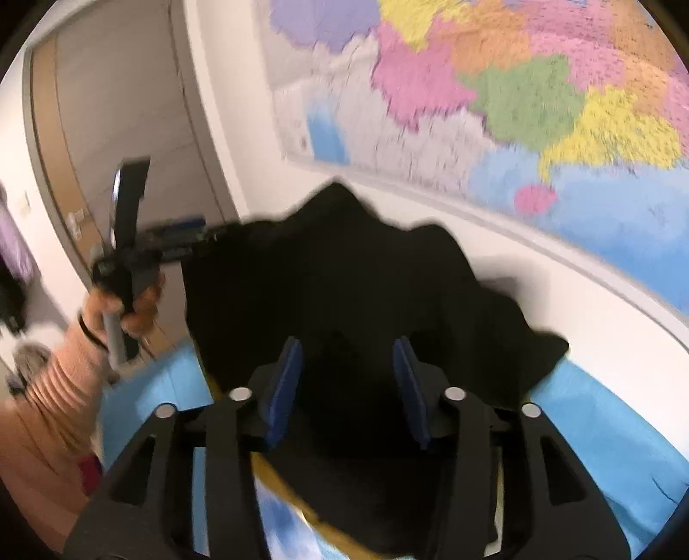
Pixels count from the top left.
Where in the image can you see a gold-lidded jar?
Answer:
gold-lidded jar not found
